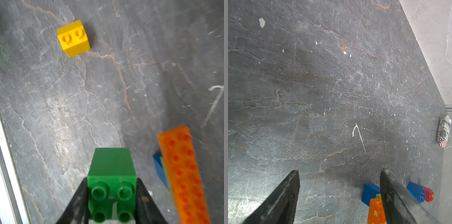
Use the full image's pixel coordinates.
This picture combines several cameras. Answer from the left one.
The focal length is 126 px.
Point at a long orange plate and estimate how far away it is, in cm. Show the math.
Location: (182, 170)
Endpoints: (167, 181), (199, 173)
Apparent size = √((199 − 167)² + (181 − 173)²) = 33 px
True size ≈ 3.4 cm
Depth = focal length × true size / apparent size = 126 × 3.4 / 33 = 13.0 cm
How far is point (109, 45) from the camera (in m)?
0.173
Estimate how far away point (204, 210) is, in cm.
13.7
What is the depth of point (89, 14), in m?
0.167
